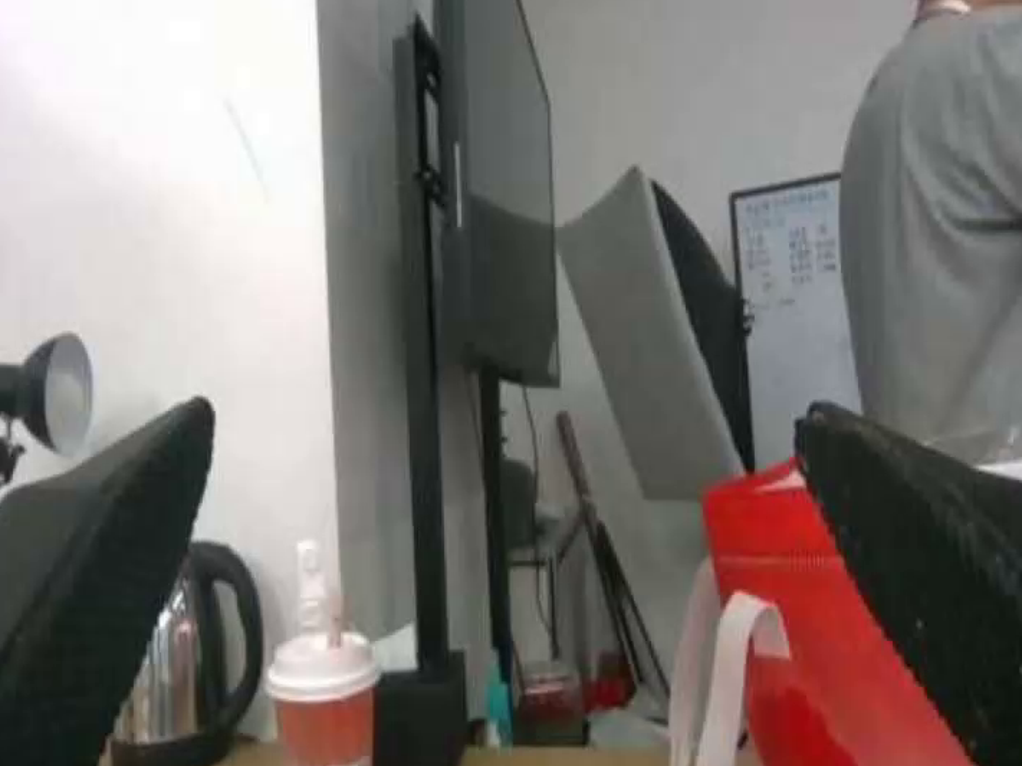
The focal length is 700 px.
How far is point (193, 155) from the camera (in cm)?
104.5
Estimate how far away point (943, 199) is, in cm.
94.6
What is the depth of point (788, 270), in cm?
260.8
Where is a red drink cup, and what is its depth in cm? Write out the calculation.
Pixel: (324, 752)
Edges: (283, 757), (371, 757)
Span in the image = 371 - 283 = 88 px
Physical span ≈ 6.6 cm
Distance = focal length * physical span / span in the image = 700 * 6.6 / 88 = 52.5 cm
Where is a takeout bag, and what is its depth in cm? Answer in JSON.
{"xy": [818, 709], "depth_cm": 31.9}
